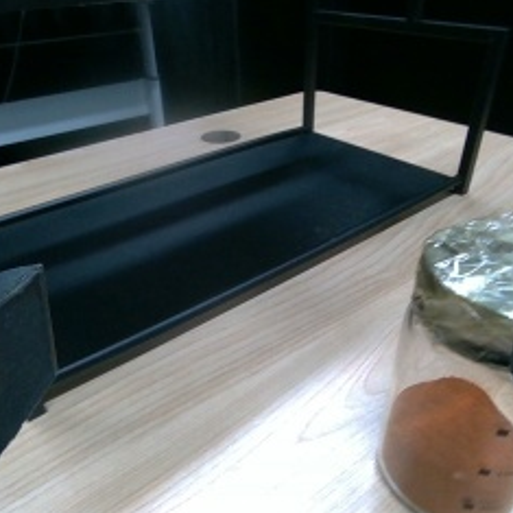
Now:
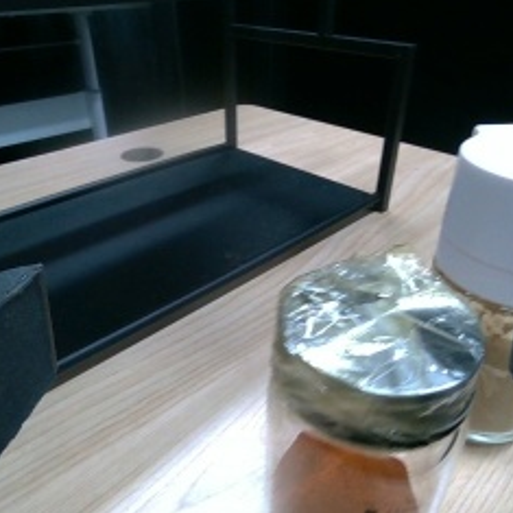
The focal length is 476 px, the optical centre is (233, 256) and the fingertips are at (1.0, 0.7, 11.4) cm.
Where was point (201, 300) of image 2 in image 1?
[297, 268]
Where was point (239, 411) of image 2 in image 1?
[343, 365]
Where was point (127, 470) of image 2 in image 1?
[248, 408]
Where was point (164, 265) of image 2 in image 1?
[257, 237]
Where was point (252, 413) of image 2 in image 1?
[356, 367]
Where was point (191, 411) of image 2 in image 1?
[299, 363]
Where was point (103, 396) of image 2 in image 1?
[217, 347]
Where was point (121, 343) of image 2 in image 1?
[226, 304]
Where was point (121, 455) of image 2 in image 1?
[241, 395]
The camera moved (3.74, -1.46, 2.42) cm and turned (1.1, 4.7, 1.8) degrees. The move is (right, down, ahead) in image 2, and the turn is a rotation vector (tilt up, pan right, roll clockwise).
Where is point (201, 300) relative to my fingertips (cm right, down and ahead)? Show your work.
In image 1: (297, 268)
Lens distortion: small
With the camera's turn undone = (297, 268) rotated by (-1.1, -4.7, -1.8) degrees = (258, 276)
Shift in x = 258 - 201 = 57 px
Pixels from centre = 258 - 233 = 25 px
Depth = (focal length * move right - pixels from centre * move ahead) / shift = (476 * 3.74 - 25 * 2.42) / 57 = (1780.24 - 60.5) / 57 = 1719.74 / 57 = 30.2 cm
Right of the camera = (x - centre x) * depth / focal length = (201 - 233) * 30.2 / 476 = -2.0 cm
Down from the camera = (y - centre y) * depth / focal length = (300 - 256) * 30.2 / 476 = 2.8 cm
From the fingertips = (right, down, depth) - fingertips = (-2.0, 2.8, 30.2) - (1.0, 0.7, 11.4) = (-3.0, 2.1, 18.8) cm
Is that point where the fingertips would close? no
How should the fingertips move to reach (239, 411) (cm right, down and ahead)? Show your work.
In image 1: (343, 365)
Lens distortion: small
With the camera's turn undone = (343, 365) rotated by (-1.1, -4.7, -1.8) degrees = (306, 370)
Shift in x = 306 - 239 = 67 px
Pixels from centre = 306 - 233 = 73 px
Depth = (focal length * move right - pixels from centre * move ahead) / shift = (476 * 3.74 - 73 * 2.42) / 67 = (1780.24 - 176.66) / 67 = 1603.58 / 67 = 23.9 cm
Right of the camera = (x - centre x) * depth / focal length = (239 - 233) * 23.9 / 476 = 0.3 cm
Down from the camera = (y - centre y) * depth / focal length = (411 - 256) * 23.9 / 476 = 7.8 cm
From the fingertips = (right, down, depth) - fingertips = (0.3, 7.8, 23.9) - (1.0, 0.7, 11.4) = (-0.7, 7.1, 12.5) cm
Is that point where the fingertips would close? no
